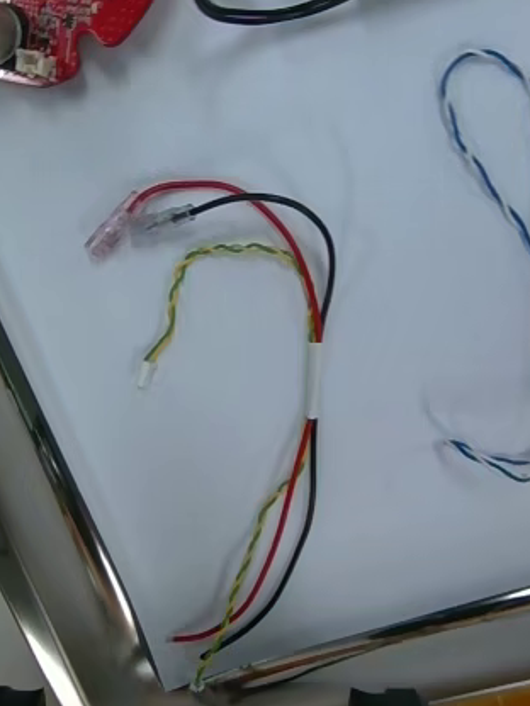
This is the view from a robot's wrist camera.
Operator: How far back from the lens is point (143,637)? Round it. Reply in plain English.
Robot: Relative to the camera, point (143,637) sits at a depth of 0.23 meters.
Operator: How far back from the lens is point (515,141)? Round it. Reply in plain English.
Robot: Relative to the camera, point (515,141) sits at a depth of 0.20 meters.
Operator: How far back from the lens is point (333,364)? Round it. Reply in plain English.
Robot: Relative to the camera, point (333,364) sits at a depth of 0.21 meters.
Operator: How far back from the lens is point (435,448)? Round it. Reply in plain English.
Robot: Relative to the camera, point (435,448) sits at a depth of 0.22 meters.
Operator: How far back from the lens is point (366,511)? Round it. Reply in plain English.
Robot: Relative to the camera, point (366,511) sits at a depth of 0.22 meters.
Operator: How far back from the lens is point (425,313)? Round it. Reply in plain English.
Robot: Relative to the camera, point (425,313) sits at a depth of 0.21 meters.
